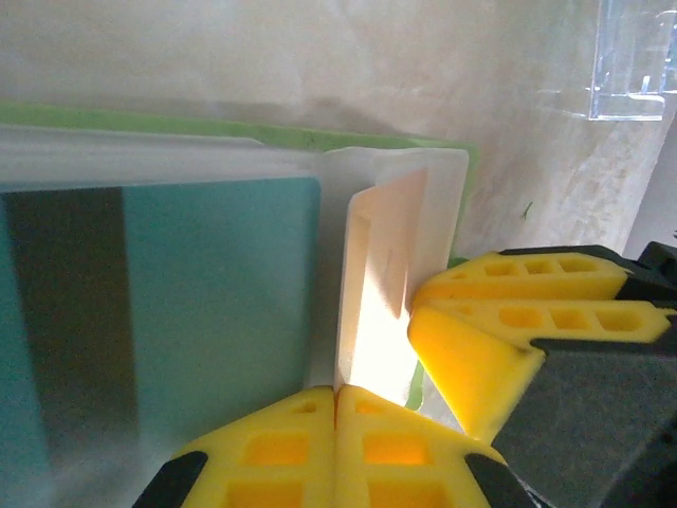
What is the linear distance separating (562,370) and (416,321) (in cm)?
4.2

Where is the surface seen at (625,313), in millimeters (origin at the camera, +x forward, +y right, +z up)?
(107, 76, -15)

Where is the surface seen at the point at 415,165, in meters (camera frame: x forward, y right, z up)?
(0.114, 0.023, 0.025)

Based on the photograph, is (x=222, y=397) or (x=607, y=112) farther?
(x=607, y=112)

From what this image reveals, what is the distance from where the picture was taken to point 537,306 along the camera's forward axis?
0.372 ft

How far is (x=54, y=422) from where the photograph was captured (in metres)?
0.06

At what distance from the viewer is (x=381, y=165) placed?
102 mm

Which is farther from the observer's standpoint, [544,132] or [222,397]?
[544,132]

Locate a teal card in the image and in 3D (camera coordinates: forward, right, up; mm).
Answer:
(212, 296), at (74, -21, -7)

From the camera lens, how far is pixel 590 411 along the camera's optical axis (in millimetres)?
98

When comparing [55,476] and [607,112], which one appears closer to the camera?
[55,476]

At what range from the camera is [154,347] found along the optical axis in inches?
2.72

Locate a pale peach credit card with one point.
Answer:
(385, 265)

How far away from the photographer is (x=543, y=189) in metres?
0.20

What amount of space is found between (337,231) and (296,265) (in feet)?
0.05

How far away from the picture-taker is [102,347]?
6.3cm

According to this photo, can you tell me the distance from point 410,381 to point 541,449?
59 millimetres

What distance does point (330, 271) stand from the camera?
0.10m
